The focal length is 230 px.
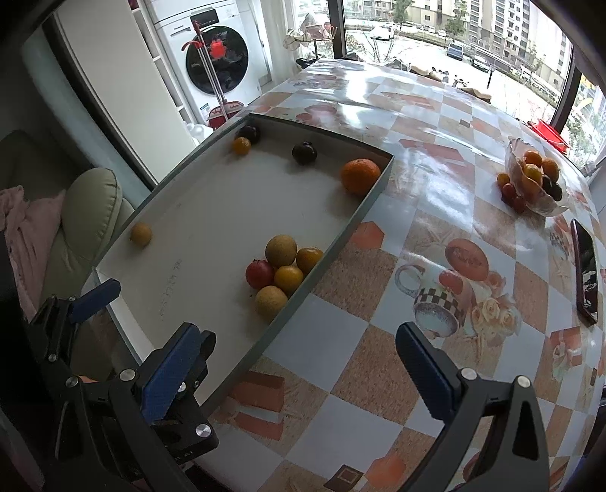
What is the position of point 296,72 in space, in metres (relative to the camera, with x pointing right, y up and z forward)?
(-0.001, 1.407, 1.344)

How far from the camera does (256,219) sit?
22.6 cm

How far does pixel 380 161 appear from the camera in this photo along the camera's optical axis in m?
0.213

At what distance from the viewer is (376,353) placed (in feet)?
0.522

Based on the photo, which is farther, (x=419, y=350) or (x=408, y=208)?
(x=408, y=208)

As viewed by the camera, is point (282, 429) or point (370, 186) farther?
point (370, 186)

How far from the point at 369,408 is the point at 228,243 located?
18.9cm

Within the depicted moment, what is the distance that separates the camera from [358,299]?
18.0 centimetres

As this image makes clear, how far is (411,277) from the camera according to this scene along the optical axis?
7.13 inches

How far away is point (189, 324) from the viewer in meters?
0.102

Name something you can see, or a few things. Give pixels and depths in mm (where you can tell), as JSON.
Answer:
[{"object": "checked tablecloth", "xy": [341, 363], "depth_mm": 160}, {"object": "glass bowl", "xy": [545, 200]}]

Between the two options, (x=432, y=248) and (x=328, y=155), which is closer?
(x=432, y=248)

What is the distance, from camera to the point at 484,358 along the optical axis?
5.38 inches

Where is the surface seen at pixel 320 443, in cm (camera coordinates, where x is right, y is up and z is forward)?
(1.8, -13.6, 13.1)

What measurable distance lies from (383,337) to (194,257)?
0.609 feet

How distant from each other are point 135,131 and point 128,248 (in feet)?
2.441

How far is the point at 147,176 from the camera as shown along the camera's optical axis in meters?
0.788

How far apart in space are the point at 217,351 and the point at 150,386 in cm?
11.7
